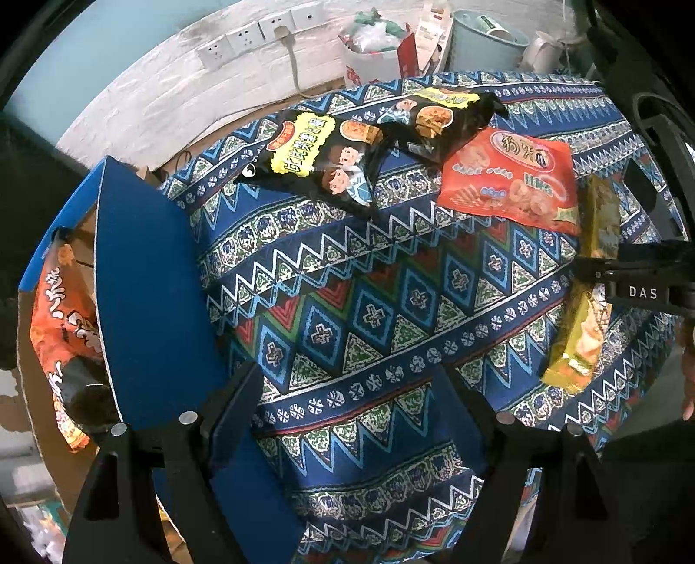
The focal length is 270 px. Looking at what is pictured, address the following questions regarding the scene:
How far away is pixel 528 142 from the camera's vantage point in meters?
0.164

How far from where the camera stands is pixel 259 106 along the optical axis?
630mm

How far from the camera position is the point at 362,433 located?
0.502 feet

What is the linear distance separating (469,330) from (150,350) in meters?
0.198

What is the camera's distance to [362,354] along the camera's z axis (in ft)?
0.542

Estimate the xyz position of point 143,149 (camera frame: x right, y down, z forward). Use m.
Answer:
(-0.624, -0.444, 0.558)

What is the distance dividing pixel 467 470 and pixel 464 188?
205 millimetres

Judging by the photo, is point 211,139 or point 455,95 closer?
point 455,95

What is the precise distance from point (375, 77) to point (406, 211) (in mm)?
536

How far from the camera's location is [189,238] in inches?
7.88

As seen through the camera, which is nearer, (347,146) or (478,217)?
(347,146)

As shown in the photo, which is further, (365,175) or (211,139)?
(211,139)

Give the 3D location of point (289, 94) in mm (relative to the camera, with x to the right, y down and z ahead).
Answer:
(-169, -596, 626)

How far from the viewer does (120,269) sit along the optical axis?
0.105 meters

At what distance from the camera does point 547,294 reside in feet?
0.564

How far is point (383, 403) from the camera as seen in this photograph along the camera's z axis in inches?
6.20

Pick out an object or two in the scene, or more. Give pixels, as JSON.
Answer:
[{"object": "pale bin", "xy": [487, 39]}, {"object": "red-and-white bag", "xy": [373, 48]}]

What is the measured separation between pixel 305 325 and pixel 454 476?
0.489ft
